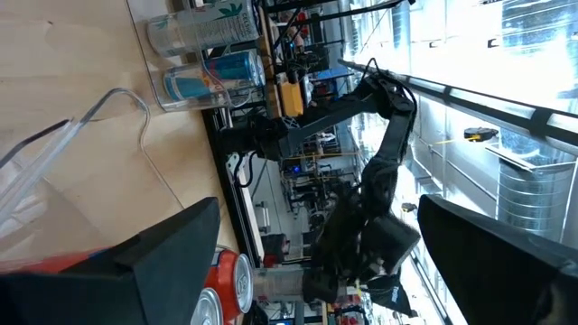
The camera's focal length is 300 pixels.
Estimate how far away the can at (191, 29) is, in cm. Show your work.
True size ≈ 13.6 cm
Edge pixels: (149, 38), (255, 17)
Size in the image = √((255 - 149)² + (38 - 17)²) = 108 px
Depth = focal length × true size / size in the image = 300 × 13.6 / 108 = 37.8 cm
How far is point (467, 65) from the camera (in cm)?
287.5
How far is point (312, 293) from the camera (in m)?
0.481
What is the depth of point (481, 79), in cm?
270.6
